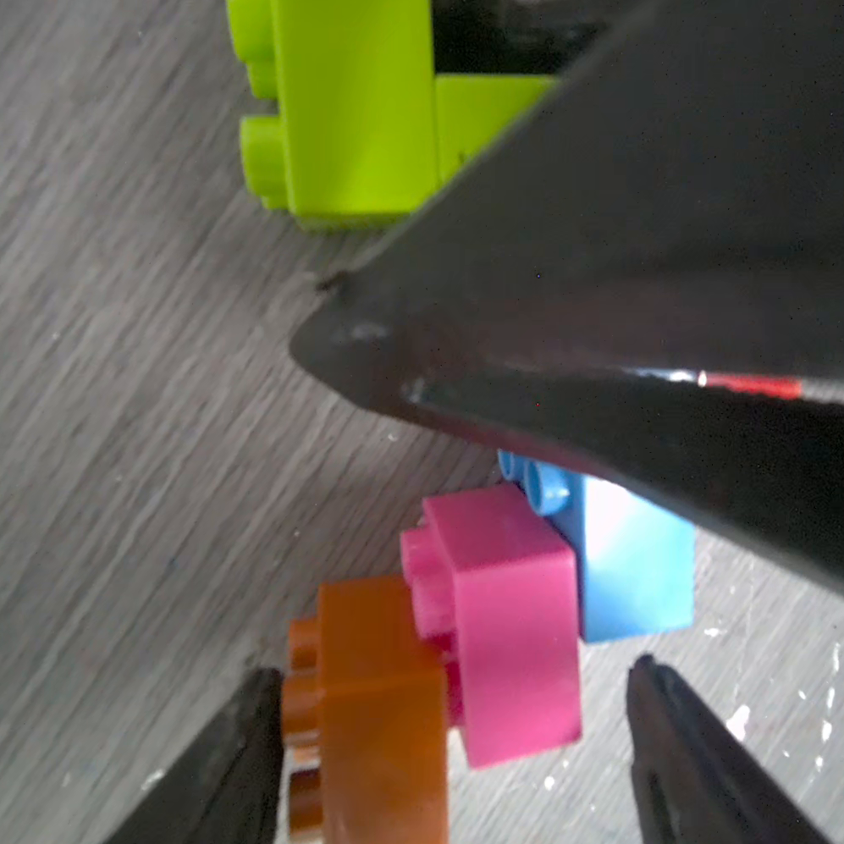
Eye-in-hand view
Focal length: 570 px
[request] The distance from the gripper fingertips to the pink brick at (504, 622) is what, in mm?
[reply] Something like 24 millimeters.
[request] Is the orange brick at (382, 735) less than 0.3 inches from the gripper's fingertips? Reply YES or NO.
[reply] NO
